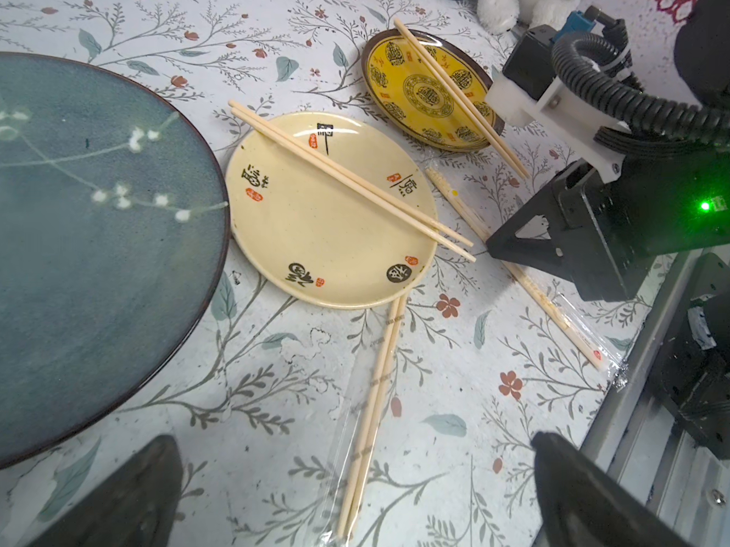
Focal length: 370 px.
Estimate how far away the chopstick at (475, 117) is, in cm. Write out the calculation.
Actual span ≈ 19.5 cm
Opposite edges: (393, 19), (527, 178)
Span in the image = √((527 − 393)² + (178 − 19)²) = 208 px
Distance from the camera = focal length × actual span / span in the image = 370 × 19.5 / 208 = 34.7 cm
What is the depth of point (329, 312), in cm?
22.8
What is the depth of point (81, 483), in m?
0.159
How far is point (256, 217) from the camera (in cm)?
23.5
